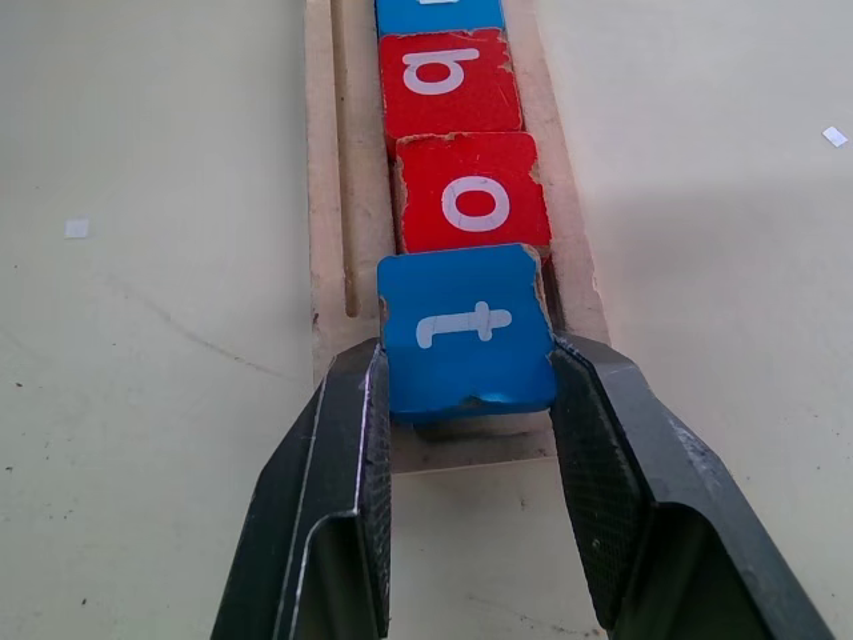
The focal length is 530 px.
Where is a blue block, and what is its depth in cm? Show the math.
Pixel: (467, 330)
Edge pixels: (458, 250), (474, 415)
Apparent size = sqrt((474 - 458)**2 + (415 - 250)**2) = 166 px
Actual size ~ 3.2 cm
Depth = focal length * actual size / apparent size = 530 * 3.2 / 166 = 10.2 cm
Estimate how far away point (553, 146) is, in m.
0.13
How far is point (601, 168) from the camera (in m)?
0.13
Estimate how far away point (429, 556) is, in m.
0.10
